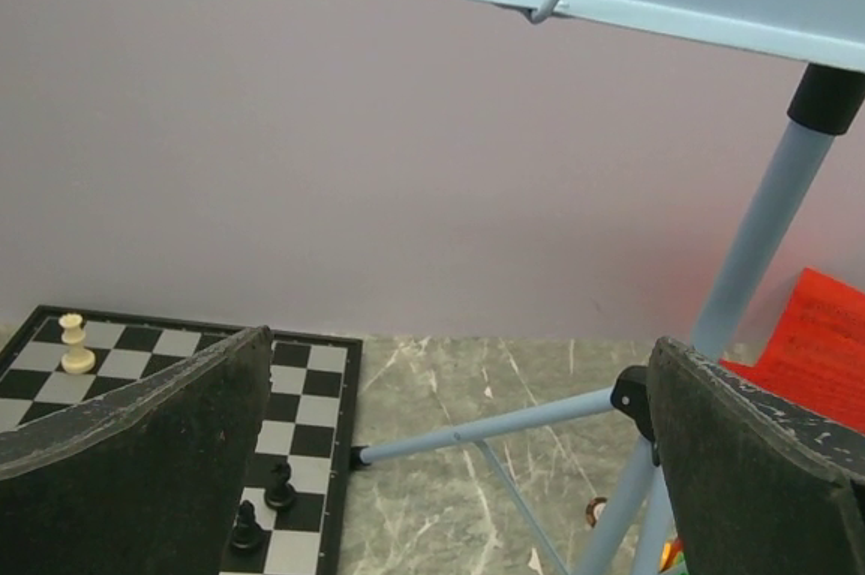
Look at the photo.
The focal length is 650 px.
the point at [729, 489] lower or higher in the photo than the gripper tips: lower
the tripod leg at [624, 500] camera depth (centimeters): 35.9
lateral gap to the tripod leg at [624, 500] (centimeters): right 8.4
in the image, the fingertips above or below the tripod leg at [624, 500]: above
